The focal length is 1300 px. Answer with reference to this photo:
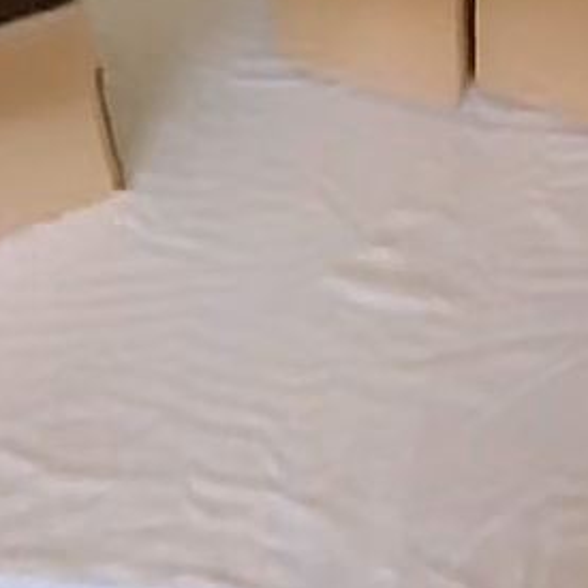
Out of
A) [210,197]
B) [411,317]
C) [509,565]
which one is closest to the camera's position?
[509,565]

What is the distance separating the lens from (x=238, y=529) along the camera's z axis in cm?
53.6

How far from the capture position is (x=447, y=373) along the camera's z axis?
55.5cm

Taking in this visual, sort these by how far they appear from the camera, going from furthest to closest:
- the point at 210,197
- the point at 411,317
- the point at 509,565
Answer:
the point at 210,197 > the point at 411,317 > the point at 509,565

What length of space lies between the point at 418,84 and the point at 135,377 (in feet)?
0.646

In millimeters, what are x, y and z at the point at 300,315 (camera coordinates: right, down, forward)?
(3, 9, 584)

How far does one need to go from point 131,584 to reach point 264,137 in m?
0.229

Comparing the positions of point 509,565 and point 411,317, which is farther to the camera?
point 411,317

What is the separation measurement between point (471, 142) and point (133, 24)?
1.474ft

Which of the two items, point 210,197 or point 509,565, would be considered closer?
point 509,565

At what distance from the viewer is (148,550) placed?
21.23 inches

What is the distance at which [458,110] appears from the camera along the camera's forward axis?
63.5 cm

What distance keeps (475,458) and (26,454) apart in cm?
19.2

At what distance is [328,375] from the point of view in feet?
1.852

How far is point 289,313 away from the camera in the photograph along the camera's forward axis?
1.918ft

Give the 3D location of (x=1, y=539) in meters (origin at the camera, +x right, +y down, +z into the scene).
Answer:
(-0.118, 0.099, 0.553)

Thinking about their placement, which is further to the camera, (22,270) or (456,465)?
(22,270)

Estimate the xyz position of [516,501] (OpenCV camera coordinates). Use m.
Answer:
(0.089, 0.083, 0.520)

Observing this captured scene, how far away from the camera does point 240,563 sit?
0.529m

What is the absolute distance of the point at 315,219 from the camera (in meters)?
0.613

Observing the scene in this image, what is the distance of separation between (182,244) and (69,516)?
0.135 m

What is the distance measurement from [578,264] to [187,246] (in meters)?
0.182

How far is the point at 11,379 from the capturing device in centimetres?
59.1
